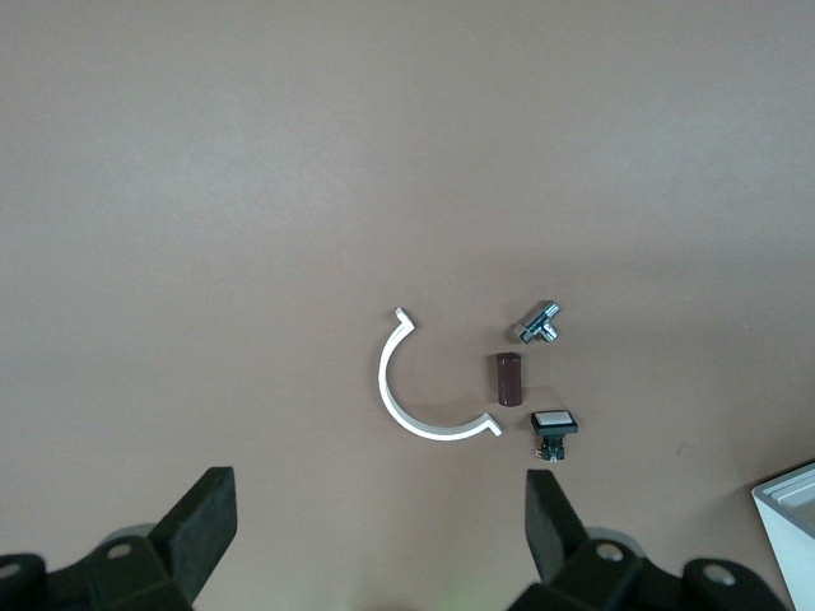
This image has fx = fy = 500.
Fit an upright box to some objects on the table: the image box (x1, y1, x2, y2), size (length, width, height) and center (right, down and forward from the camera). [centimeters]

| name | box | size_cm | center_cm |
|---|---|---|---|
| white curved plastic piece | [378, 308, 502, 440] | [19.8, 9.2, 2.1] | [2.0, 10.6, 61.0] |
| dark brown cylinder | [497, 353, 522, 407] | [6.2, 2.7, 2.6] | [12.3, 8.9, 60.4] |

